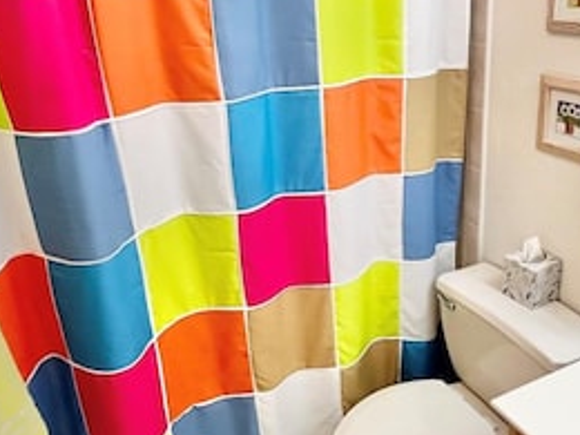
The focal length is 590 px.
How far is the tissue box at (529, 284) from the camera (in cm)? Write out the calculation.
Edge pixels: (503, 281), (561, 281)
True size ~ 15.2 cm
Size in the image = 561 - 503 = 58 px
Depth = focal length * true size / size in the image = 590 * 15.2 / 58 = 154.6 cm
